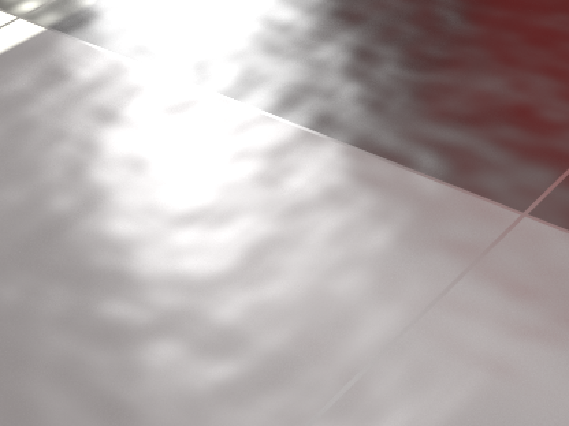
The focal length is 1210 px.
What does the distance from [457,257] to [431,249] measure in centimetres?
6

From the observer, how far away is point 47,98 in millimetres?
2919

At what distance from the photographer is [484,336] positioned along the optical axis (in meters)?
2.18

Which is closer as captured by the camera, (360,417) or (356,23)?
(360,417)

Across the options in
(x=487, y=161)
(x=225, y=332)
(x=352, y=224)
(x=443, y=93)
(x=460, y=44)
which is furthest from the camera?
(x=460, y=44)

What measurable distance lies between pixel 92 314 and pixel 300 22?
119 centimetres

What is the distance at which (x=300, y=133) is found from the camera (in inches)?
108

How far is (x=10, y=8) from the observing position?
3.30 metres

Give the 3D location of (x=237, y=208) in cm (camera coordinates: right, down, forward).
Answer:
(-10, -1, 253)

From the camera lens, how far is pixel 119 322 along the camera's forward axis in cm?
226

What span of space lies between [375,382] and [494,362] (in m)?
0.22

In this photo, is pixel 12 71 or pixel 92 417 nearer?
pixel 92 417

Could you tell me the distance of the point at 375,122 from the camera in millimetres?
2774

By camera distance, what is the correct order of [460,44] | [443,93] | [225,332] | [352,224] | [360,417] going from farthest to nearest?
[460,44]
[443,93]
[352,224]
[225,332]
[360,417]

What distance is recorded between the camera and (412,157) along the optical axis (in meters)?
2.65

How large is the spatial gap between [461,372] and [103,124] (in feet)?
3.67

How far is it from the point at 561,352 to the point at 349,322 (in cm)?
39

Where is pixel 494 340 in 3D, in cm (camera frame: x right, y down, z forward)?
(38, 23, 216)

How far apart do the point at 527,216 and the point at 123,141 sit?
3.01 feet

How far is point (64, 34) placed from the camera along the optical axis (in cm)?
317

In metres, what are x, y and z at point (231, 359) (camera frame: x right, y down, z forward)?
(-0.09, 0.26, 2.16)

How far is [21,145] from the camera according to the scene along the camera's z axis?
9.07ft

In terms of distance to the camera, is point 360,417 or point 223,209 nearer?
point 360,417
